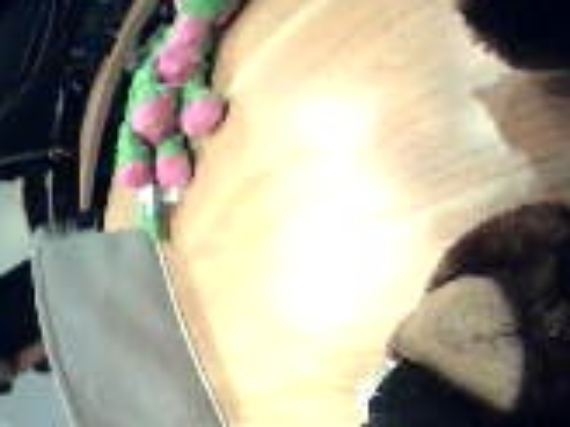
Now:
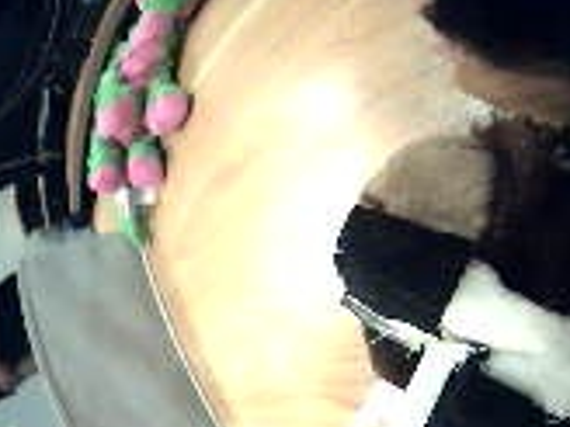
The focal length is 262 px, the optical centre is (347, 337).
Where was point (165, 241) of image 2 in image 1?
[185, 241]
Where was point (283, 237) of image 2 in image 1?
[311, 244]
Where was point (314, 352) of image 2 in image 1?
[334, 353]
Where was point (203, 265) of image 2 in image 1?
[225, 267]
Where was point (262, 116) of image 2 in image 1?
[297, 129]
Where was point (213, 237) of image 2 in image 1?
[238, 240]
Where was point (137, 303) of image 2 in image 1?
[151, 301]
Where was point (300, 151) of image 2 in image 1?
[334, 165]
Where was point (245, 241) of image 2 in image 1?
[271, 245]
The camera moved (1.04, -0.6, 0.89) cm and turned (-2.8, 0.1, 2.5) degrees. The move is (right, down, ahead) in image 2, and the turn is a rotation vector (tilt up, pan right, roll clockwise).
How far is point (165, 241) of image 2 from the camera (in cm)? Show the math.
In image 1: (185, 241)
Lens distortion: too large to triangulate
Estimated depth ≈ 21.6 cm
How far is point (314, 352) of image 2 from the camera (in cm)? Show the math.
In image 1: (334, 353)
Lens distortion: small
Corrected for the turn = (334, 353) rotated by (2.8, -0.1, -2.5) degrees = (334, 341)
Disparity in x = 334 − 314 = 20 px
Pixels from centre = 334 − 347 = -13 px
Depth = (focal length × move right − pixels from centre × move ahead) / disparity = (262 × 1.04 − (-13) × 0.89) / 20 = (272.48 − (-11.57)) / 20 = 284.05 / 20 = 14.2 cm
